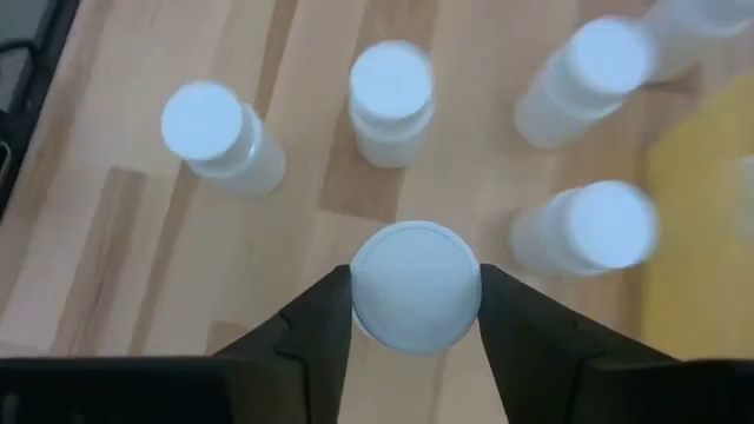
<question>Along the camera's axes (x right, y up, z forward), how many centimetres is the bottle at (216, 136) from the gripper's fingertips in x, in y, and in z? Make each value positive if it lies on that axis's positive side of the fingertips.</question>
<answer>[-7.8, 5.1, 4.9]</answer>
